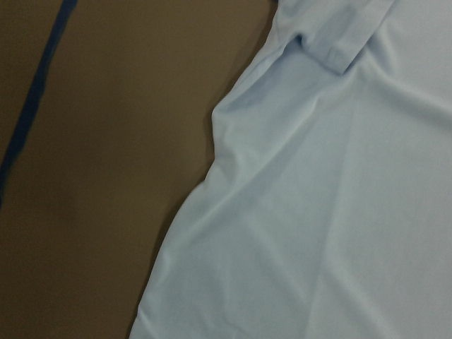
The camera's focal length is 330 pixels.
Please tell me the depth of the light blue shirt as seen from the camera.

28.2cm

